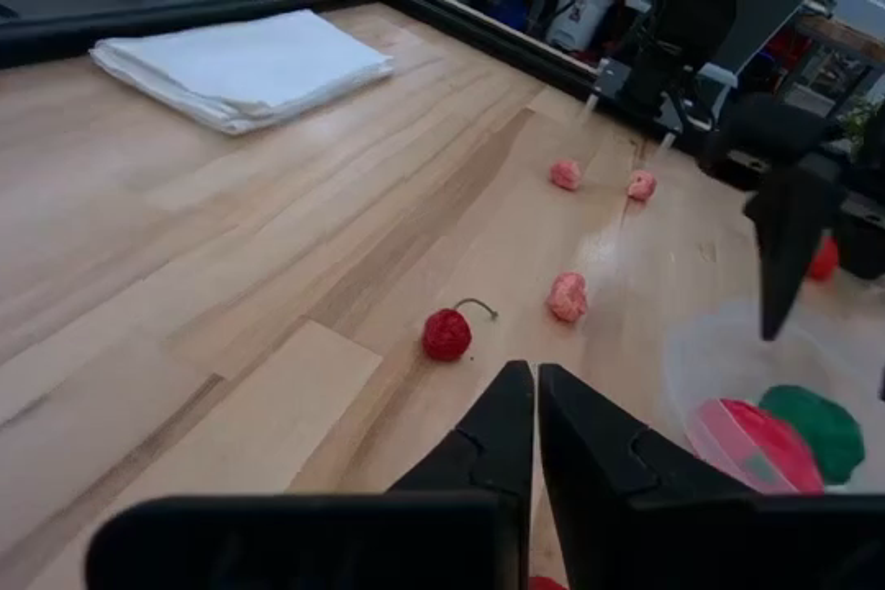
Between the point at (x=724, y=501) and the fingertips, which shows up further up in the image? the fingertips
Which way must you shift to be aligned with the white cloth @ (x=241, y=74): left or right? left
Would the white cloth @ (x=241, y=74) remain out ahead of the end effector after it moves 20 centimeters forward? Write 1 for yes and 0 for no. 1
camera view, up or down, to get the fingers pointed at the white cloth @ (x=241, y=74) up
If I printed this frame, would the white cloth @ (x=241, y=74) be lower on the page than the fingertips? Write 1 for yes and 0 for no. 0
